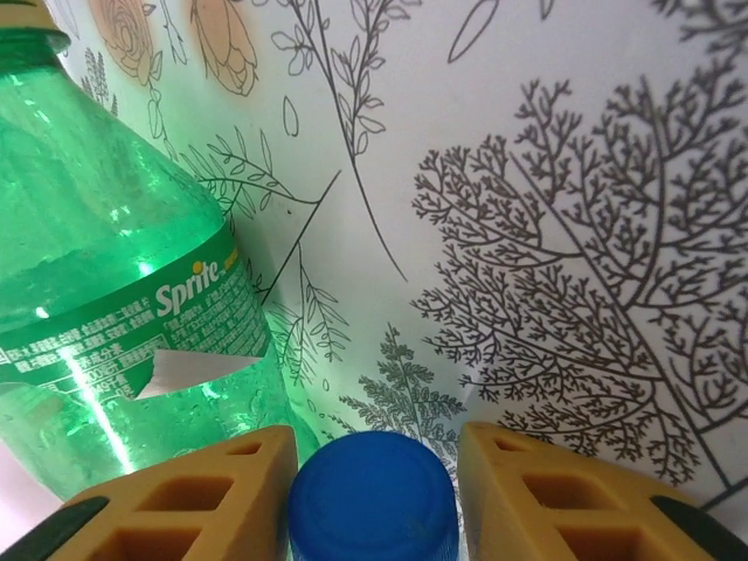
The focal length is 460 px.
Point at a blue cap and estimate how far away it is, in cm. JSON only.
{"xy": [372, 497], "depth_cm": 7.7}
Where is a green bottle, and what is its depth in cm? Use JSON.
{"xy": [120, 262], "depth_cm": 7.9}
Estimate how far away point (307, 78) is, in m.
0.075
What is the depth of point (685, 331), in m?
0.055
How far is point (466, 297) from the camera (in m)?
0.076
